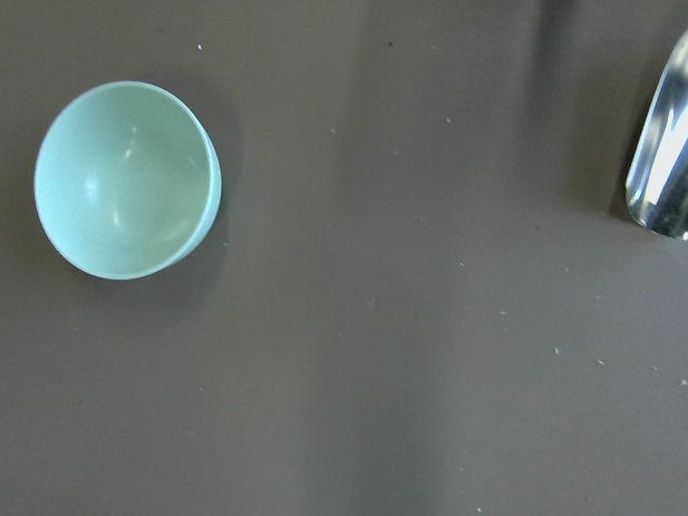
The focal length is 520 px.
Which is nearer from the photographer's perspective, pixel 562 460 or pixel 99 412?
pixel 562 460

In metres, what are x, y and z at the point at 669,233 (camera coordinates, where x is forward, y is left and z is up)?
(0.328, -0.209, 0.016)

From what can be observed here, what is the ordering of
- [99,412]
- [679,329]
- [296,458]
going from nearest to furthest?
[679,329], [296,458], [99,412]

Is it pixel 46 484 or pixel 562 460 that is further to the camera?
pixel 46 484

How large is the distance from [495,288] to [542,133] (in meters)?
0.111

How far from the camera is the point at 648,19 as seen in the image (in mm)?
337

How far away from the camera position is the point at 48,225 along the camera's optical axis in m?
0.367

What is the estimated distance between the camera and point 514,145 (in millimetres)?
353

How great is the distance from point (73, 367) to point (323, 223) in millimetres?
236

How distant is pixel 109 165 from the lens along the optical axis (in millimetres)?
404

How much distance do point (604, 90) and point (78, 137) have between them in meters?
0.373

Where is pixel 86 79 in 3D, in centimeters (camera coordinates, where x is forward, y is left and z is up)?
(41.9, 20.9, 14.5)

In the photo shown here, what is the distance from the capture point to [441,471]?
0.361m

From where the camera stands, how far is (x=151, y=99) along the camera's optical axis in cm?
36.3

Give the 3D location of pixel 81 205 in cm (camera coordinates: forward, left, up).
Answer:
(39.5, 20.0, 4.0)

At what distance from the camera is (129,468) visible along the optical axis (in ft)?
1.334

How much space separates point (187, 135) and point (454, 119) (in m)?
0.192

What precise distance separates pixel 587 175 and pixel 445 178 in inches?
3.68

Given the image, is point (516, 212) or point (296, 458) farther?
point (296, 458)

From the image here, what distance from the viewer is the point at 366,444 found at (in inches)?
14.62

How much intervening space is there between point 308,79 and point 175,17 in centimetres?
12.1

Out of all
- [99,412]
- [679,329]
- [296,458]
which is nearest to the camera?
[679,329]

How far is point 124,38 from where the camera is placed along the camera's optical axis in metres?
0.412
